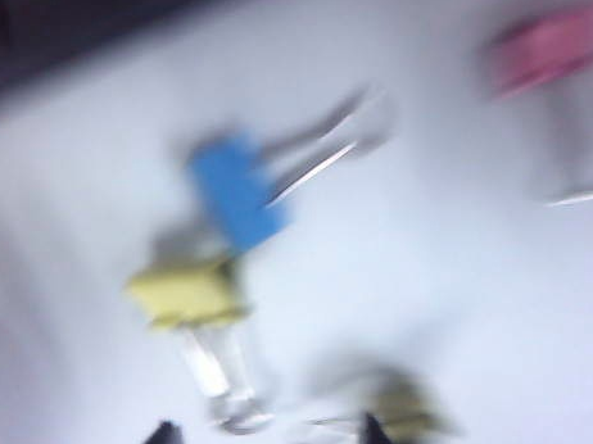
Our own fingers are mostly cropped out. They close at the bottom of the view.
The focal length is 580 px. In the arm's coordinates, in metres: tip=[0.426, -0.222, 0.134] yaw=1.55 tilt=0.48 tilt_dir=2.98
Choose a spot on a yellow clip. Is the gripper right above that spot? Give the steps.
Yellow clip: at (195, 293)
Going straight down, the gripper lands at: (274, 348)
Offset right in the image ≈ -0.016 m
Offset up in the image ≈ 0.017 m
Image right, in the arm's axes = (cos(yaw), sin(yaw)) = (cos(1.55), sin(1.55)) = (0.021, 1.000)
Image up, in the arm's axes = (-sin(yaw), cos(yaw)) = (-1.000, 0.021)
Move = offset right * image right + offset up * image up = -0.016 * (0.021, 1.000) + 0.017 * (-1.000, 0.021) = (-0.017, -0.016) m
Target = tip + move = (0.426, -0.222) + (-0.017, -0.016) = (0.409, -0.238) m
Distance to move = sqrt((-0.017)^2 + (-0.016)^2) = 0.023 m
Lined up (within 0.02 m)? 0.023 >= 0.02, so no
